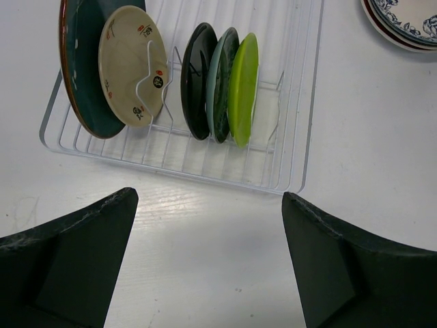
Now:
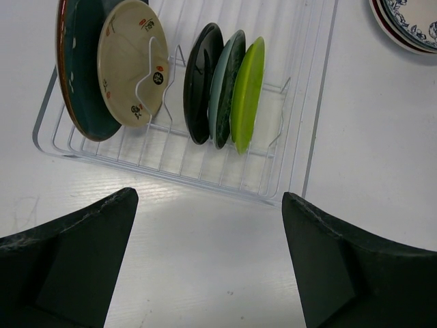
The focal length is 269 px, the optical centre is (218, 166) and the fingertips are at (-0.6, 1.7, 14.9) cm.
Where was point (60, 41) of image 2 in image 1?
[62, 42]
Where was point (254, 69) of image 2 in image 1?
[247, 65]
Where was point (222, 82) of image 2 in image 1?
[217, 77]
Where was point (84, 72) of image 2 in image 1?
[86, 72]
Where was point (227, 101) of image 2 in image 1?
[225, 100]
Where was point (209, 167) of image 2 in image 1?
[211, 164]
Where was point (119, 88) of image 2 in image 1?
[120, 89]
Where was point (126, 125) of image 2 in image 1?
[129, 125]
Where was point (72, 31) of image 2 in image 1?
[73, 32]
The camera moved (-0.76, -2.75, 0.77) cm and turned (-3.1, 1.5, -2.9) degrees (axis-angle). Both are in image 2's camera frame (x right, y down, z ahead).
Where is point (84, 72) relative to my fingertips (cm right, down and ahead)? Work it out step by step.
In image 1: (86, 72)
Lens distortion: small
Without the rotation = (86, 72) rotated by (3.1, -1.5, 2.9) degrees = (80, 47)
Shift in y = 47 − 72 = -25 px
Pixels from centre = 47 − 166 = -119 px
Depth = (focal length × move down − pixels from centre × move ahead) ÷ shift = (269 × (-2.75) − (-119) × 0.77) ÷ (-25) = (-739.75 − (-91.63)) ÷ (-25) = -648.12 ÷ (-25) = 25.9 cm
Right of the camera ≈ -13.1 cm
Down from the camera ≈ -9.2 cm
Offset = (right, down, depth) − fingertips = (-13.1, -9.2, 25.9) − (-0.6, 1.7, 14.9) = (-12.5, -10.9, 11.0) cm
Between the fingers? no
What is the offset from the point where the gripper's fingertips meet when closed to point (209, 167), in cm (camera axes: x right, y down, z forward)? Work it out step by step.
In image 1: (211, 164)
Lens distortion: small
Without the rotation = (211, 164) rotated by (3.1, -1.5, 2.9) degrees = (204, 149)
Shift in y = 149 − 167 = -18 px
Pixels from centre = 149 − 166 = -17 px
Depth = (focal length × move down − pixels from centre × move ahead) ÷ shift = (269 × (-2.75) − (-17) × 0.77) ÷ (-18) = (-739.75 − (-13.09)) ÷ (-18) = -726.66 ÷ (-18) = 40.4 cm
Right of the camera = (x − centre x) × depth ÷ focal length = (209 − 218) × 40.4 ÷ 269 = -1.4 cm
Down from the camera = (y − centre y) × depth ÷ focal length = (167 − 166) × 40.4 ÷ 269 = 0.2 cm
Offset = (right, down, depth) − fingertips = (-1.4, 0.2, 40.4) − (-0.6, 1.7, 14.9) = (-0.8, -1.5, 25.5) cm
Between the fingers? no
